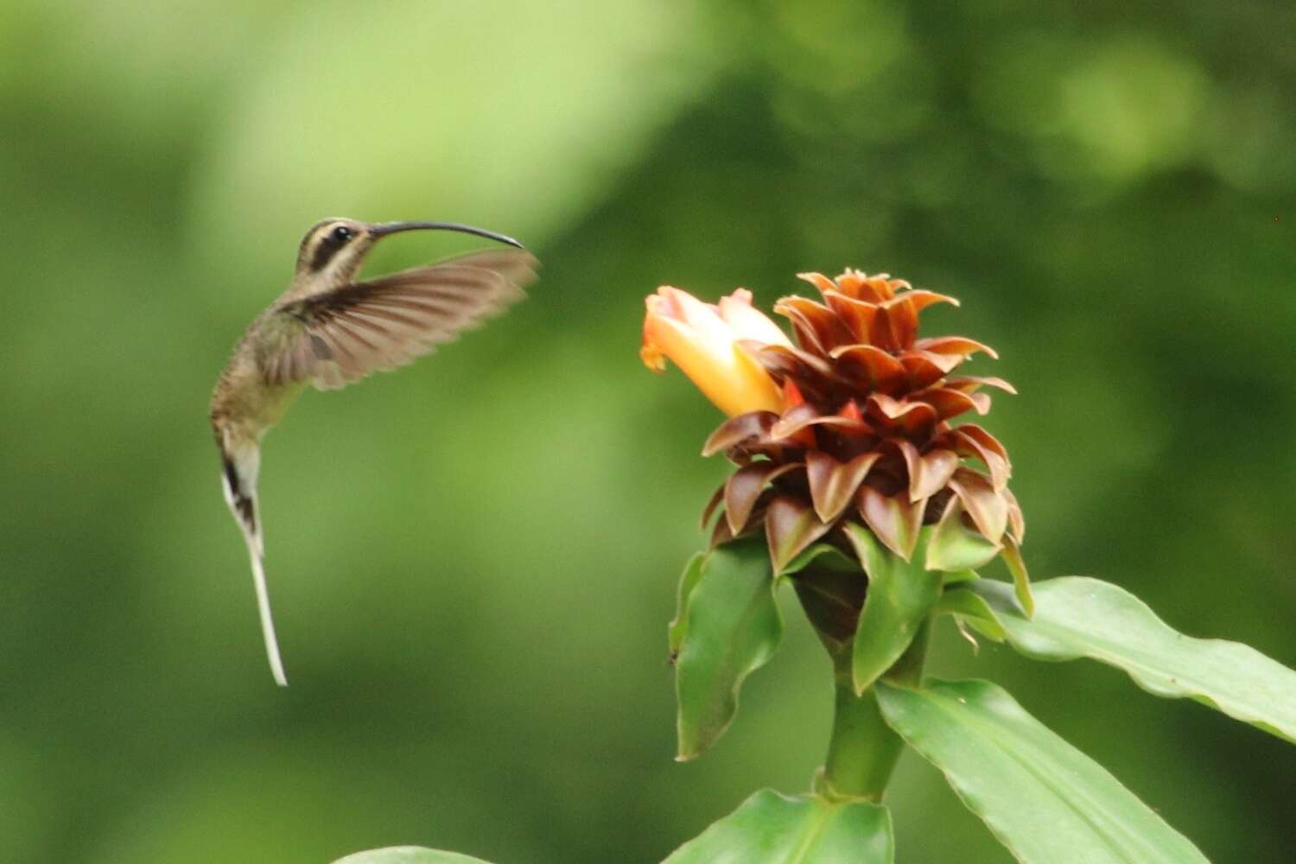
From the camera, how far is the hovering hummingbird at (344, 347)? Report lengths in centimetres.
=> 55.8
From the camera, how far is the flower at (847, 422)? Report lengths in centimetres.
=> 45.0
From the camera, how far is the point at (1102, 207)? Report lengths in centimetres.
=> 76.2
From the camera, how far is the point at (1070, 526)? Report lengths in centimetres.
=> 76.7
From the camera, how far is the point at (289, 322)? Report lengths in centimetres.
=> 58.1
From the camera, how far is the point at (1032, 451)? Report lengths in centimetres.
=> 76.7
